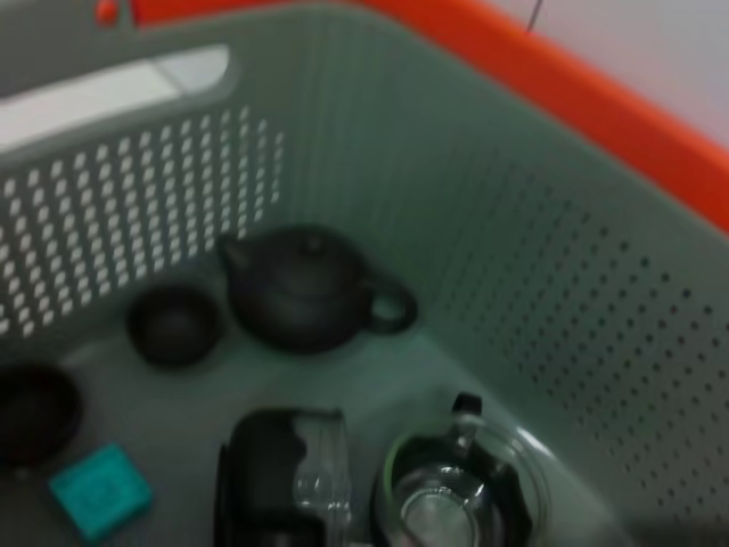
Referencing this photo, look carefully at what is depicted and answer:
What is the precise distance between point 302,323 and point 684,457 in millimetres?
194

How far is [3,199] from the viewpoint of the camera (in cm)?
28.0

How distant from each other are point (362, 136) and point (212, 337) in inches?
5.27

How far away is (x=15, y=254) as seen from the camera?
0.989 feet

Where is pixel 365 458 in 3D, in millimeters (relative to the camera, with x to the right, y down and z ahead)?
(-4, 94, 355)

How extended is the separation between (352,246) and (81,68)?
0.18m

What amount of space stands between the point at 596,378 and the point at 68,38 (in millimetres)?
271

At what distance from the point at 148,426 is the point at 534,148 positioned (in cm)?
22.7

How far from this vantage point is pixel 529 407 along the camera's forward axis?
1.242 feet

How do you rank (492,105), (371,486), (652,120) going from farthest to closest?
(371,486) > (492,105) > (652,120)

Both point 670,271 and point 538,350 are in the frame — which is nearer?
point 670,271

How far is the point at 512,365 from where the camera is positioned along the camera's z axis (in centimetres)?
37.4

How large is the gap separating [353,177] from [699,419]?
21.0 cm

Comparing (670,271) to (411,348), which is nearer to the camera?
(670,271)

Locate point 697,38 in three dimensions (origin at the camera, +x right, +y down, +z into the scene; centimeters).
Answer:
(11.7, -8.6, 25.1)

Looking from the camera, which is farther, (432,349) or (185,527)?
(432,349)

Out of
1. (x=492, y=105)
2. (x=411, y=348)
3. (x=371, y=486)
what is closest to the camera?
(x=492, y=105)

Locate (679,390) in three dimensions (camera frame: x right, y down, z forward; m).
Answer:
(0.134, 0.050, 0.303)

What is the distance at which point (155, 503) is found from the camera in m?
0.32

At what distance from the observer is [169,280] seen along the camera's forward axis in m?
0.39

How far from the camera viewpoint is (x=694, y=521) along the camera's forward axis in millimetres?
329

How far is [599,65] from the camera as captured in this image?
282mm

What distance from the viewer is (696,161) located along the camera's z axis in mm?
255
